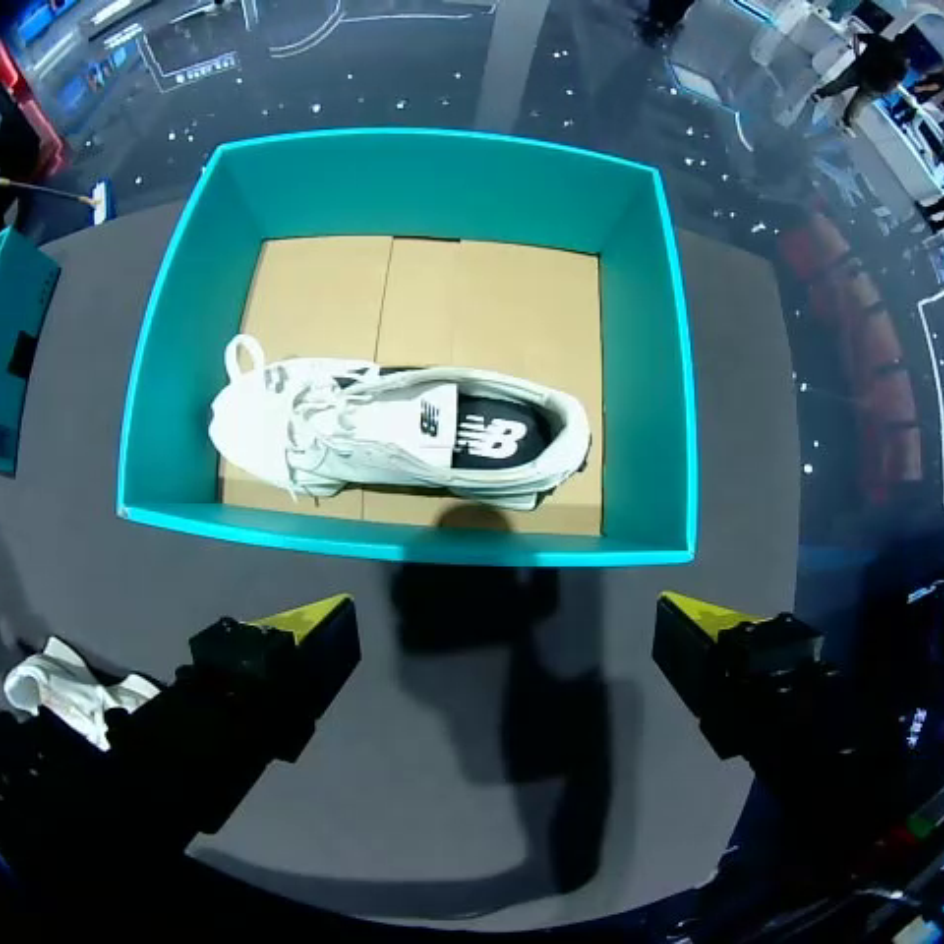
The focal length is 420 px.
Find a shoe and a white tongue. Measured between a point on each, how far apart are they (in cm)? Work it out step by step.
Shoe: at (315, 427), depth ≈ 24.5 cm
White tongue: at (415, 417), depth ≈ 25.4 cm
Gap across the image ≈ 6.5 cm
Depth gap = 25.4 - 24.5 = 0.9 cm
Distance = √(gap across the image² + depth gap²) = √(6.5² + 0.9²) = 6.6 cm
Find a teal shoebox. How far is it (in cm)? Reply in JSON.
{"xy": [372, 181], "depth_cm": 28.5}
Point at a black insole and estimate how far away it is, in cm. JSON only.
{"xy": [504, 433], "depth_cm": 30.6}
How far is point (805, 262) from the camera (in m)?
0.48
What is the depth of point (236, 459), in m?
0.27
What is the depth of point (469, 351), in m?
0.36
